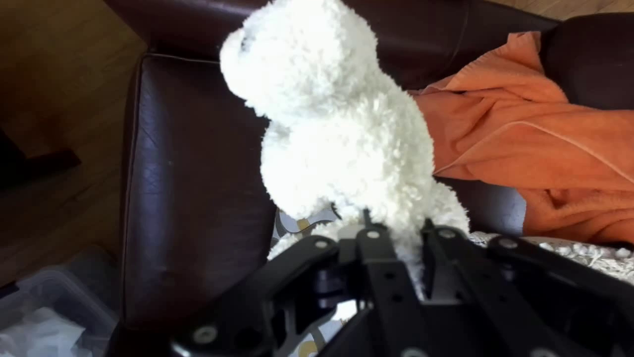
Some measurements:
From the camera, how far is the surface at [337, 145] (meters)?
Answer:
0.146
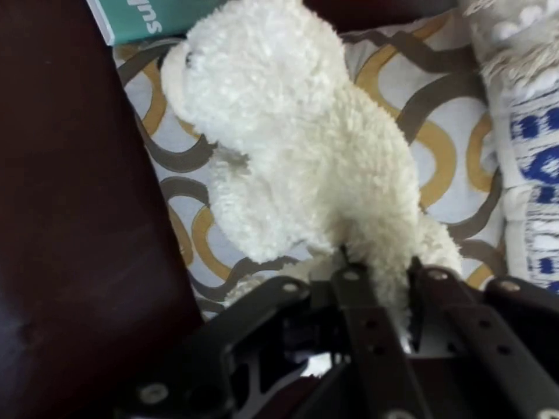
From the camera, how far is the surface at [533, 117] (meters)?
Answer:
0.336
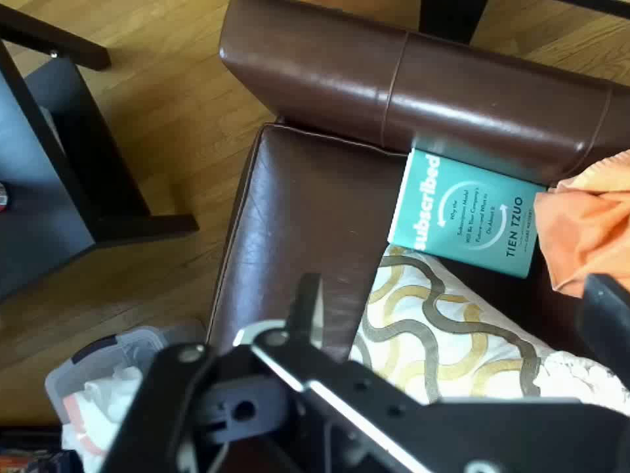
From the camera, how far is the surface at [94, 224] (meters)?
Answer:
0.978
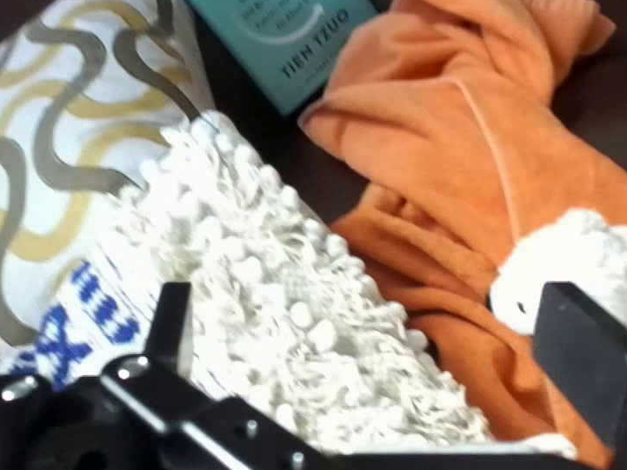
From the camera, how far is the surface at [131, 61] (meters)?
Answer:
0.548
